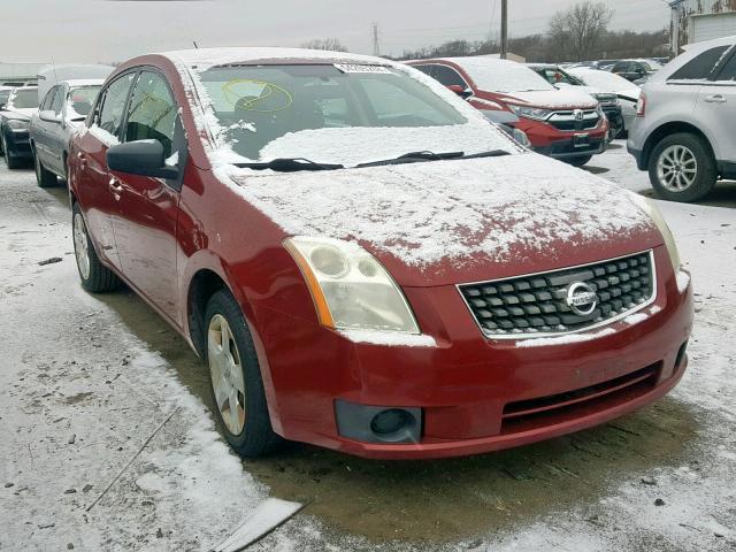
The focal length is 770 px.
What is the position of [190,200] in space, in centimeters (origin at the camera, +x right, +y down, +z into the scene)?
(-75, -32, 325)

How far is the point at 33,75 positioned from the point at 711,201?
59.0 meters

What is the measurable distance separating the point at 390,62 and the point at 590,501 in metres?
2.83

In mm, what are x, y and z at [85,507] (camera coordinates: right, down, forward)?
(-993, 815, 2703)

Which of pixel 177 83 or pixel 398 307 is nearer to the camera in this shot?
pixel 398 307

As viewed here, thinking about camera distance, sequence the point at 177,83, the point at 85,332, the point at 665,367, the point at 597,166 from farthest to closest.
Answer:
the point at 597,166 → the point at 85,332 → the point at 177,83 → the point at 665,367

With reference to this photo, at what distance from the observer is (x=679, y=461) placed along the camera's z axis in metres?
2.93

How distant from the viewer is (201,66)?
3811mm

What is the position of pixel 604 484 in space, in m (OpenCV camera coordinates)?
(0.85, 0.75, 2.78)

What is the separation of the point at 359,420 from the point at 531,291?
70cm

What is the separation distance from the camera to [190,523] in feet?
8.52

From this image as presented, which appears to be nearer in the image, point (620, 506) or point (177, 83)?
point (620, 506)

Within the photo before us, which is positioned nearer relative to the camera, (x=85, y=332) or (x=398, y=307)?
(x=398, y=307)

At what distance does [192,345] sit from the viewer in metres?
3.47

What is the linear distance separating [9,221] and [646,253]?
7631 millimetres

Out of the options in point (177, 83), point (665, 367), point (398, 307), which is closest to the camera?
point (398, 307)

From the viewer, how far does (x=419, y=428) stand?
246 cm

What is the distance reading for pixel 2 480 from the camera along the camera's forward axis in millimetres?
2914

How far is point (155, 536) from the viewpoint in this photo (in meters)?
2.53

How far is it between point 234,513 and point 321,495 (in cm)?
32

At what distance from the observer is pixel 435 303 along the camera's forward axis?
242cm

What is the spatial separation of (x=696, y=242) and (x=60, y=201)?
25.0 ft

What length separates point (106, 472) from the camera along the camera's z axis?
9.65 feet
